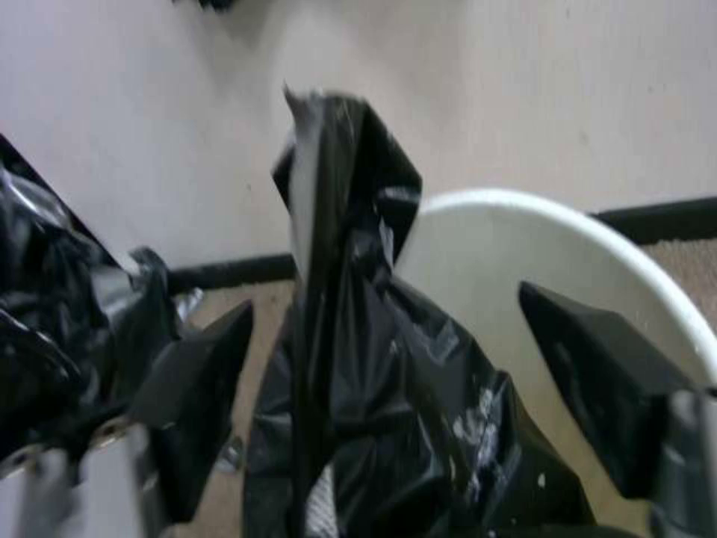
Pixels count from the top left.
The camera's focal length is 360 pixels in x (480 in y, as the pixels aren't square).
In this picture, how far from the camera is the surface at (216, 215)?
About 24.7 in from the camera.

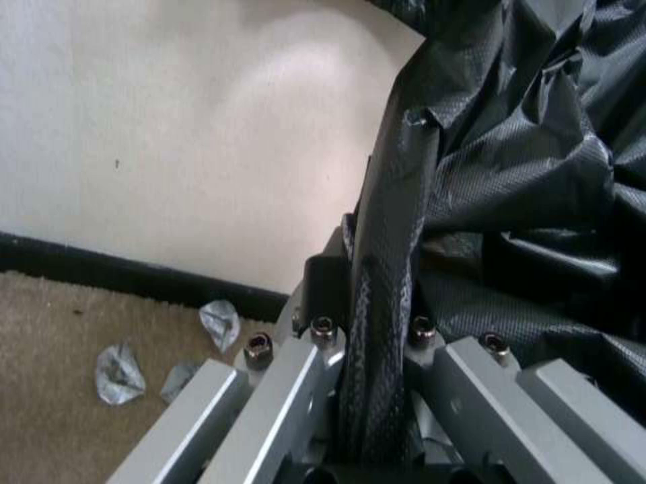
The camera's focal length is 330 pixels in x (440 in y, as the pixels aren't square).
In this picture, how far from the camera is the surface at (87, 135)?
About 12.3 in from the camera.

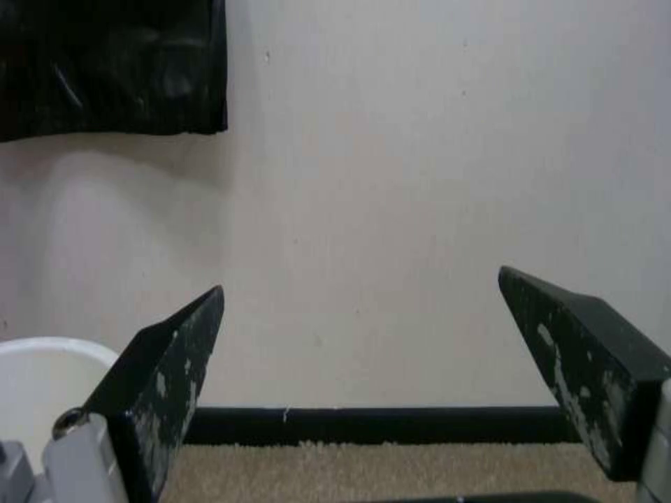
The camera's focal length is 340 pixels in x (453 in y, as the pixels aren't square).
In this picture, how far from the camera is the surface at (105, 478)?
About 2.6 in from the camera.

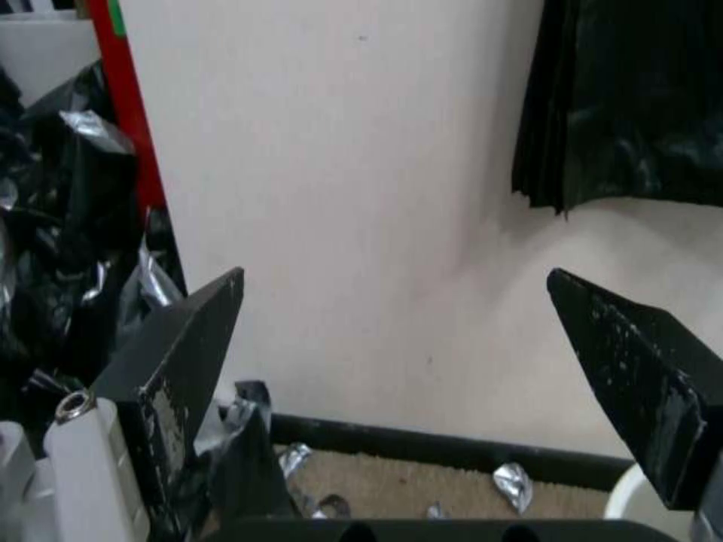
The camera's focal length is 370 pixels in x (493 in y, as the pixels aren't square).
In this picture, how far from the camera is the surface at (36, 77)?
About 26.0 in from the camera.

